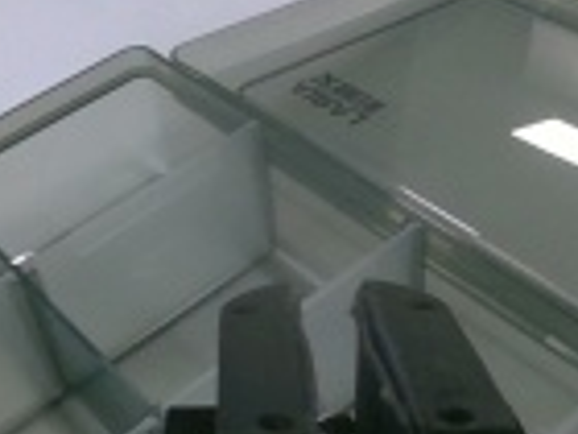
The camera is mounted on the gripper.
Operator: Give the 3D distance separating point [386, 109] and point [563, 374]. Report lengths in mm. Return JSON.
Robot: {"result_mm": 111}
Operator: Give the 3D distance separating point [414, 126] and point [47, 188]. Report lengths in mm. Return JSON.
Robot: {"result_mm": 104}
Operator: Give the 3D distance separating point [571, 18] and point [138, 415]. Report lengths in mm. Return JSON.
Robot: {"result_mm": 198}
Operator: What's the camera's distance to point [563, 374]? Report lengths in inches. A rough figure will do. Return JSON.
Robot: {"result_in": 7}
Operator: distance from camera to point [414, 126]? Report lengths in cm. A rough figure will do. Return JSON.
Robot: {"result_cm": 26}
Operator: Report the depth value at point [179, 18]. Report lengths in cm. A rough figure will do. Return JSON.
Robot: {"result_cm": 32}
